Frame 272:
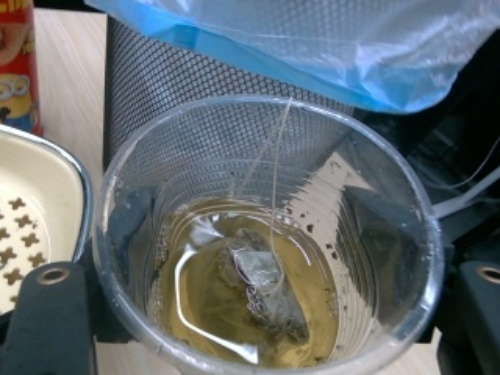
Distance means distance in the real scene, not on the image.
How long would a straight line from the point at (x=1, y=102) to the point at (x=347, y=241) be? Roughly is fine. 11 in
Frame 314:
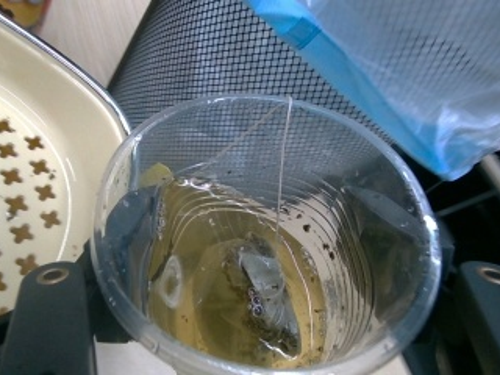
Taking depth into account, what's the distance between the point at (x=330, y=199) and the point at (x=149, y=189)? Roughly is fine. 3 in
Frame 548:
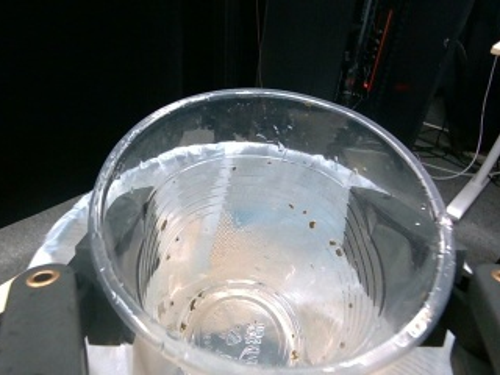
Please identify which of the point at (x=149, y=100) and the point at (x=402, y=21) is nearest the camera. the point at (x=149, y=100)
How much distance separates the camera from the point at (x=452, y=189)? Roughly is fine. 69 in
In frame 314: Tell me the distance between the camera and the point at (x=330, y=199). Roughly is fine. 5 in
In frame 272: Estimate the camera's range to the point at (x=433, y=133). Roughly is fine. 84 in
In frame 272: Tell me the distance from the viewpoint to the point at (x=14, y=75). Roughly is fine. 10 in
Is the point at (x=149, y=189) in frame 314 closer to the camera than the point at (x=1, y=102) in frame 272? yes
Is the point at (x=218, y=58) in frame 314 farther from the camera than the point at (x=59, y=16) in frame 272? no
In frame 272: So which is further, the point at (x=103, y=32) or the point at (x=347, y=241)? the point at (x=103, y=32)
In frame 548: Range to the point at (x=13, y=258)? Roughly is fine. 48 in
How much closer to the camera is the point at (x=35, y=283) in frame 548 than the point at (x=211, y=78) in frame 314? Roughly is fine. 6 in
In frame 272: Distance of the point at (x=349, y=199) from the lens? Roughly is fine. 5 in
